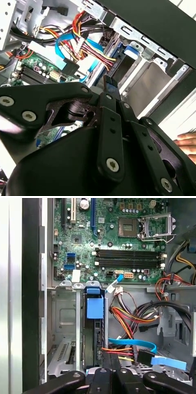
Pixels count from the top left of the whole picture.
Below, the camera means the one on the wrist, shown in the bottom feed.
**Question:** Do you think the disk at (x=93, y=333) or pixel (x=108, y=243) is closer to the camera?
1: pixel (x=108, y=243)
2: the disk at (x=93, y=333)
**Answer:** 2

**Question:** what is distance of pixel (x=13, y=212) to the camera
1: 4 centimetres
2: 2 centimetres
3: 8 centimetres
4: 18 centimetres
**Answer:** 4

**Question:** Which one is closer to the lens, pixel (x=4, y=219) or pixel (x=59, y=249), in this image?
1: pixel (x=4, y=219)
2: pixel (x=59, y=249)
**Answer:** 1

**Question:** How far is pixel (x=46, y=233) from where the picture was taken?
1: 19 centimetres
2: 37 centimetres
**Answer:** 1

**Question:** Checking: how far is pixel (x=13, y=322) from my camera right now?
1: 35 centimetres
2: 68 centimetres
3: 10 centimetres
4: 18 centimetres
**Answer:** 4

